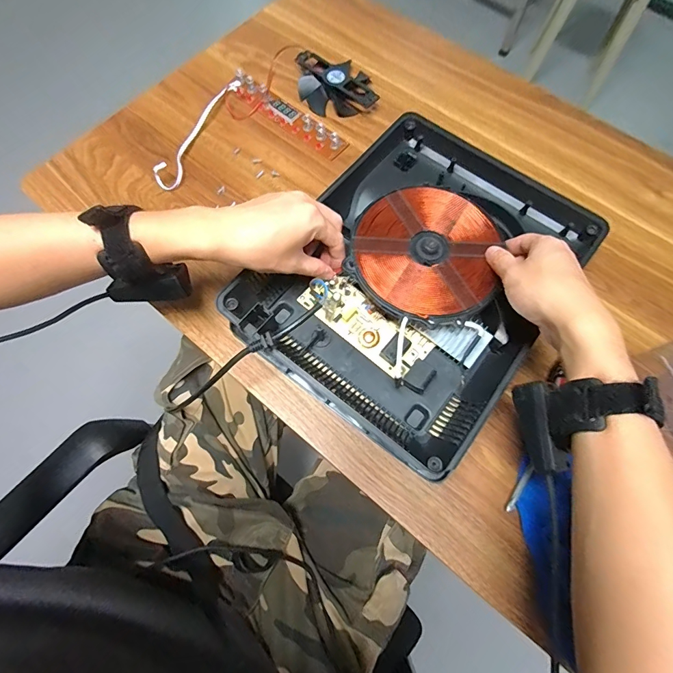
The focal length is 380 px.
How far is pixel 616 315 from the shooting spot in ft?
1.437

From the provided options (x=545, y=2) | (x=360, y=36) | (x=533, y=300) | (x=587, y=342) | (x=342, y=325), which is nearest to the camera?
(x=587, y=342)

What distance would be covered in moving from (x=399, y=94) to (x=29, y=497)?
0.711 m

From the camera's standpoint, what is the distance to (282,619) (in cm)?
43.6

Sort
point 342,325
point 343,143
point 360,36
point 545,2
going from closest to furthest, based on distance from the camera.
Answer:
point 342,325
point 343,143
point 360,36
point 545,2

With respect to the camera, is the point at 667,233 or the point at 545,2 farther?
the point at 545,2

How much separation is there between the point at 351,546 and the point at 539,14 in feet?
6.846

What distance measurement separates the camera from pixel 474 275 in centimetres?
38.2

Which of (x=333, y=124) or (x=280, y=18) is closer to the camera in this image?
(x=333, y=124)

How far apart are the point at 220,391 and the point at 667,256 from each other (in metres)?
0.578

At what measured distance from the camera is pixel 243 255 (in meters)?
0.332

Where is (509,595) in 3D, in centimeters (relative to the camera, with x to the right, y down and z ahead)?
(15.4, 23.1, 34.3)

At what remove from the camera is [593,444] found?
0.802ft

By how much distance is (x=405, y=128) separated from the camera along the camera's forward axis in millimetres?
474

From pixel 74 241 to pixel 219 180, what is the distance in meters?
0.253

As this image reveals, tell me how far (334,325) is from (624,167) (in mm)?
462

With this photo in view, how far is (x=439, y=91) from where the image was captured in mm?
560

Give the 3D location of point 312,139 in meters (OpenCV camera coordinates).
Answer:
(-0.032, -0.270, 0.524)

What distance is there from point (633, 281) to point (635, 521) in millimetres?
353

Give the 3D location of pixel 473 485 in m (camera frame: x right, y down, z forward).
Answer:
(0.134, 0.146, 0.375)

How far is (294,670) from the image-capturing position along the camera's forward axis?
16.51 inches

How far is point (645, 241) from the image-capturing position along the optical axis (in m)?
0.481

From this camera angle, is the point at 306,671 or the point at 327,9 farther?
the point at 327,9
